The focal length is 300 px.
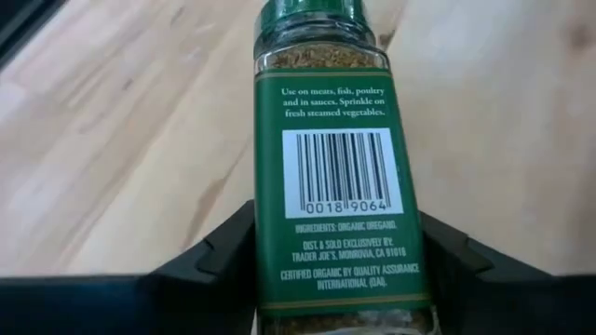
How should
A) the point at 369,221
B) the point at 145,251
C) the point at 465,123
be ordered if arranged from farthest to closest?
the point at 465,123, the point at 145,251, the point at 369,221

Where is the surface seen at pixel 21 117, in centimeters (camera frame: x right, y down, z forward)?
(-14.3, -2.6, 15.6)

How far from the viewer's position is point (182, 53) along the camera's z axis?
170mm

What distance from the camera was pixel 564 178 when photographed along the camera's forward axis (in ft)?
0.50

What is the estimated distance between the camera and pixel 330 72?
86 millimetres

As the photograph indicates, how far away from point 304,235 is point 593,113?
0.19 metres

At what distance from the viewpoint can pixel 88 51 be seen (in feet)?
0.56

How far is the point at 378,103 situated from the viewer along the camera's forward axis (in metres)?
0.08

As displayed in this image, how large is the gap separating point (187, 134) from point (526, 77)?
19.0 cm

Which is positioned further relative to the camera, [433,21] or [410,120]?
[433,21]

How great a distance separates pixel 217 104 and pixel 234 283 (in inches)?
4.48

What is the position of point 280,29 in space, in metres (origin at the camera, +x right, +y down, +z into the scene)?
(-0.005, -0.043, 0.095)

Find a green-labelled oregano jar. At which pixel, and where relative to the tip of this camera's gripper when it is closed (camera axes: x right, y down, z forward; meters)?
(338, 186), offset (0.000, -0.014, -0.034)

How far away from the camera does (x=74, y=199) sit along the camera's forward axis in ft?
0.47

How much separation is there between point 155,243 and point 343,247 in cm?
10.3

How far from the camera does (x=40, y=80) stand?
16.4 cm

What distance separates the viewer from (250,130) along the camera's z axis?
15.7 centimetres

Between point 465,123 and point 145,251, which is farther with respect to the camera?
point 465,123
